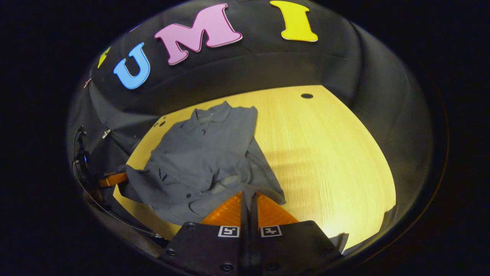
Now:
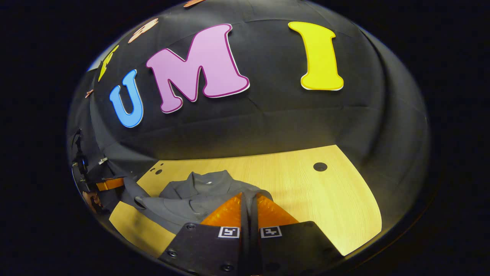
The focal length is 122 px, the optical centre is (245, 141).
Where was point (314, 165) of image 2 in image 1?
[302, 95]
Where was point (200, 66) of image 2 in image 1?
[203, 29]
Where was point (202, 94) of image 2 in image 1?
[205, 45]
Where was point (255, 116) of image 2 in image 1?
[247, 58]
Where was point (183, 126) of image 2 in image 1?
[187, 73]
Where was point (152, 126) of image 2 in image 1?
[158, 79]
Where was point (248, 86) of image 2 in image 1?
[241, 37]
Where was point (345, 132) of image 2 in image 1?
[327, 75]
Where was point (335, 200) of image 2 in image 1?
[321, 116]
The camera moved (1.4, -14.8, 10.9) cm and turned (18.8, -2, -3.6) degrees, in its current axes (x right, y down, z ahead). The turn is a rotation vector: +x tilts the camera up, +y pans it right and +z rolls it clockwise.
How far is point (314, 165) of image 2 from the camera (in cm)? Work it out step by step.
In image 1: (302, 95)
Lens distortion: too large to triangulate
Depth by eye ≈ 39.5 cm
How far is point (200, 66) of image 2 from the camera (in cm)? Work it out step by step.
In image 1: (203, 29)
Lens distortion: too large to triangulate
Depth by eye ≈ 29.7 cm
